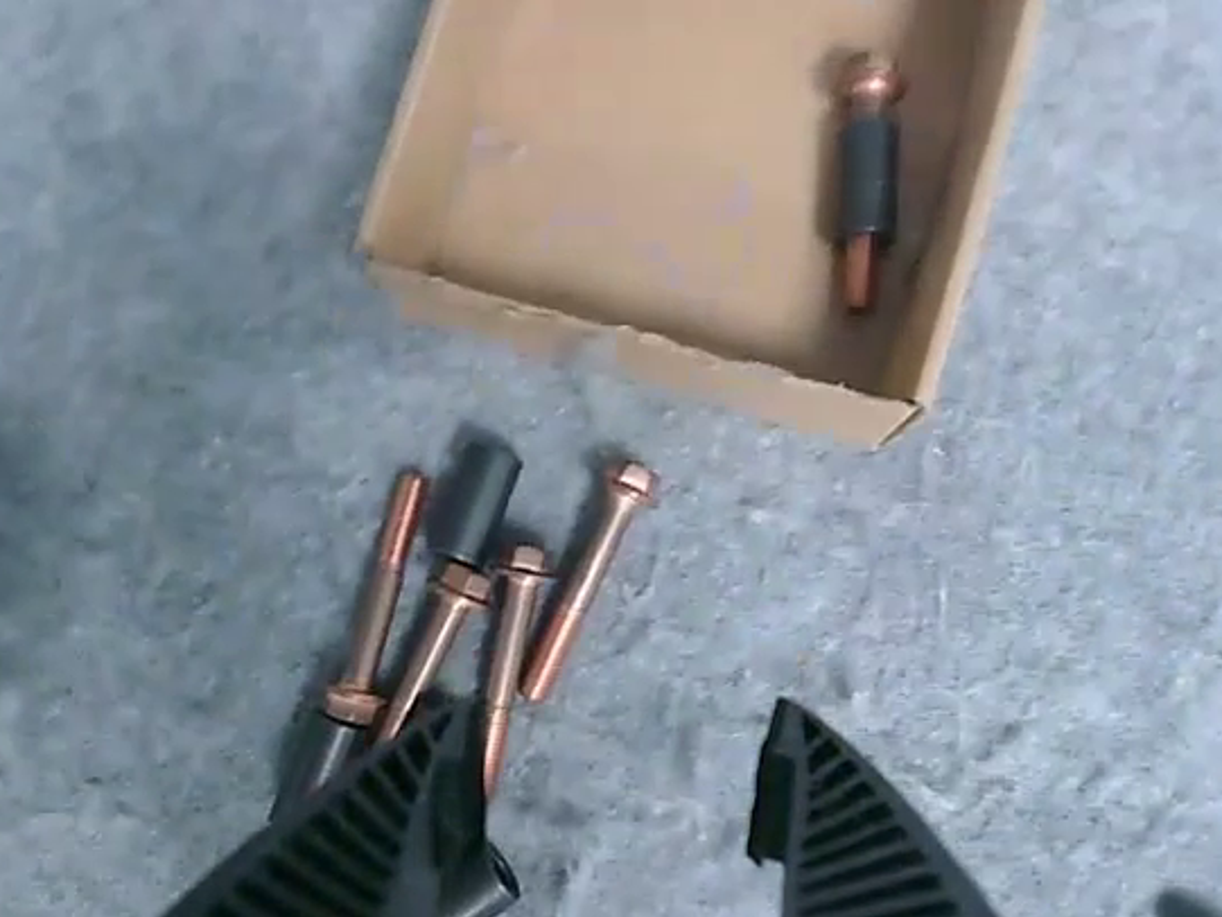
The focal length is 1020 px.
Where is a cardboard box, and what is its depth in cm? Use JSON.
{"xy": [586, 204], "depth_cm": 31.3}
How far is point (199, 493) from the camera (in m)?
0.315
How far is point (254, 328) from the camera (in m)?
0.320
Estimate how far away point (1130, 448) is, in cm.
29.4
